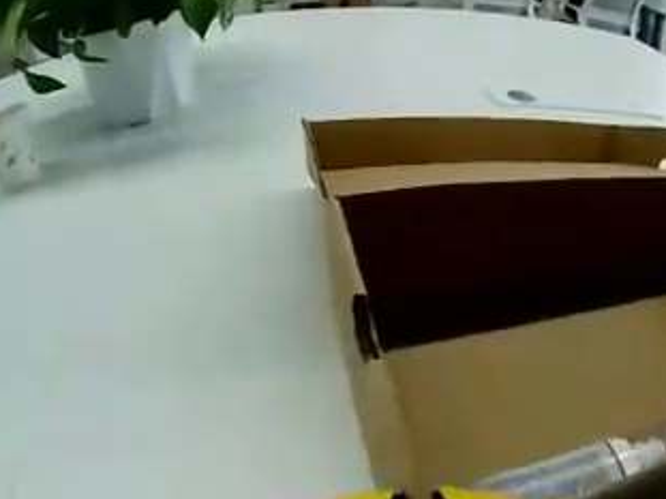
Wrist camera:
Give me the range from the camera to the white table @ column 41, row 382. Give it in m. Just the number.
Answer:
0.244
please estimate depth for the point at column 474, row 108
Give it in m. Just the number.
Answer:
0.505
In this image, which is closer: the point at column 497, row 148 or the point at column 88, row 157?
Answer:
point at column 497, row 148
distance camera the point at column 459, row 225
Give it in m. Just the number.
Answer:
0.226
How far is the white table @ column 41, row 382 from the point at column 497, row 148 (m)? Just the number.
Answer:
0.396
Which of these is closer to the viewer: the point at column 377, row 412 or the point at column 273, row 435?
Answer:
point at column 377, row 412
Is the point at column 142, row 20 less than 0.3 metres out from the lens?
Answer:
no
